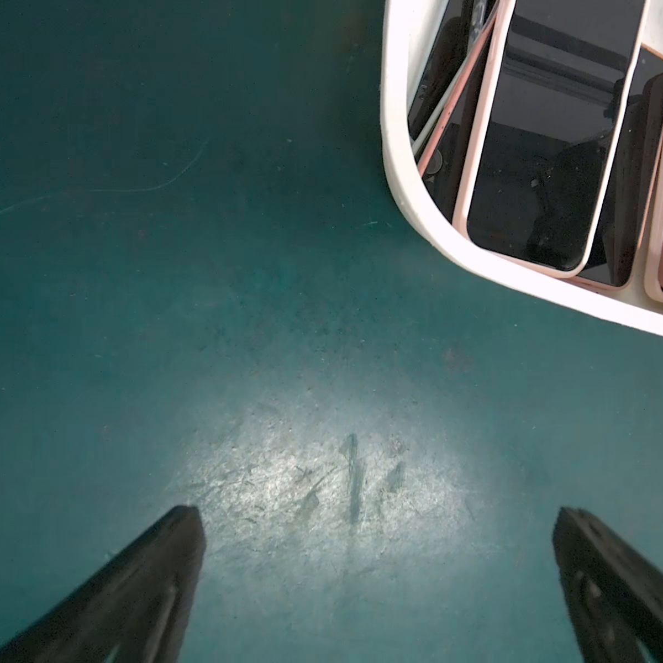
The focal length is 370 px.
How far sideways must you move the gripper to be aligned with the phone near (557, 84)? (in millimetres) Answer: Right: 83 millimetres
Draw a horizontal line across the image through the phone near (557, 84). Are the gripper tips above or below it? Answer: Below
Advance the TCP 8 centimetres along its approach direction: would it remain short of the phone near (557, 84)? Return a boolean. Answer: True
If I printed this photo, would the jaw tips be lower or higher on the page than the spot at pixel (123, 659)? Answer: Higher
